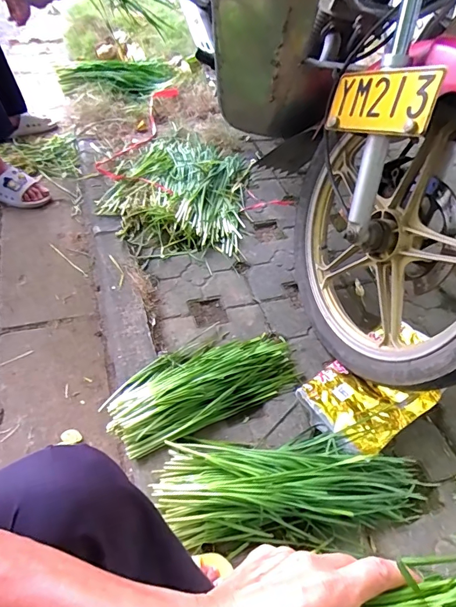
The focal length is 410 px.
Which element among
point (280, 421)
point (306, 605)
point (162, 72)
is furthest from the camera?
point (162, 72)

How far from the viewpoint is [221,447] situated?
2.492 feet

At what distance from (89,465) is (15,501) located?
5.4 centimetres

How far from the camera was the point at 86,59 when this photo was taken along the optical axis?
1.563 metres

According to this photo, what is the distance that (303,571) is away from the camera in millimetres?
235

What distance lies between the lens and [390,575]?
23.8cm

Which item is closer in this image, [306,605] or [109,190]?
[306,605]

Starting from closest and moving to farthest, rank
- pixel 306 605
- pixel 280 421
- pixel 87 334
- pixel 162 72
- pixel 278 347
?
pixel 306 605 < pixel 280 421 < pixel 278 347 < pixel 87 334 < pixel 162 72

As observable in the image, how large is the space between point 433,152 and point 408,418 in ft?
1.567

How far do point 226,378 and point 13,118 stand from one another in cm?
116.6

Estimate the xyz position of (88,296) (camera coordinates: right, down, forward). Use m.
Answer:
(-0.359, -0.019, 1.067)

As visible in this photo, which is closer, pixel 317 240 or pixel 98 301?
pixel 317 240

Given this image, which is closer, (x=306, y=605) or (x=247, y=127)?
(x=306, y=605)

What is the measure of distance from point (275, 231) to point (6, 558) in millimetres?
1056

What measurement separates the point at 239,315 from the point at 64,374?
42.1cm

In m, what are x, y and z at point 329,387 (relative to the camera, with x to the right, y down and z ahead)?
(0.201, 0.166, 0.815)

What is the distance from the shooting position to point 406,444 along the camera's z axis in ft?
2.615

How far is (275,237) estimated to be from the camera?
1.190 metres

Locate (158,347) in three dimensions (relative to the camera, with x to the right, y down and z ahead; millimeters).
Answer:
(-152, 97, 902)

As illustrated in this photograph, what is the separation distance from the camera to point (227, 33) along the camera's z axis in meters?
0.797

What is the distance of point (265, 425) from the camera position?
81.3cm

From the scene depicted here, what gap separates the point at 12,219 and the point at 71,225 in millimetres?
160

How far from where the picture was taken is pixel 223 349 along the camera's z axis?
2.940 feet
